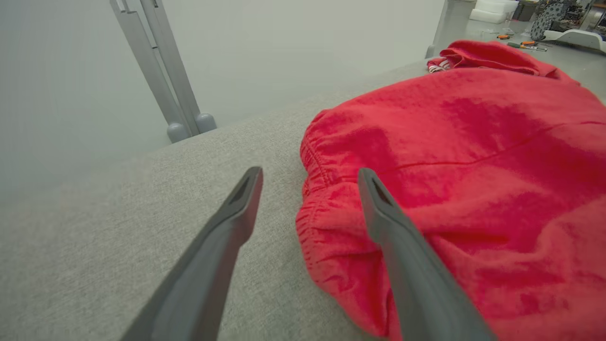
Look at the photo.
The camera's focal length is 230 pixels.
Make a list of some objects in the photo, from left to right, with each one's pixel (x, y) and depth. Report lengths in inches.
1. white plastic container: [476, 14]; 94.1 in
2. red garment: [495, 55]; 12.8 in
3. red garment: [502, 172]; 4.6 in

